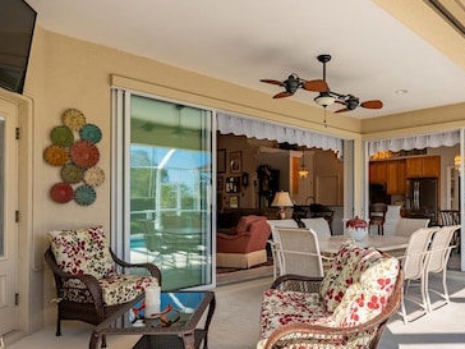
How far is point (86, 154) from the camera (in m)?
3.66
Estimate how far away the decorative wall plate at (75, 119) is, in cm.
361.9
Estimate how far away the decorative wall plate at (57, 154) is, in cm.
349.6
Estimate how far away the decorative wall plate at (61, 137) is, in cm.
353.5
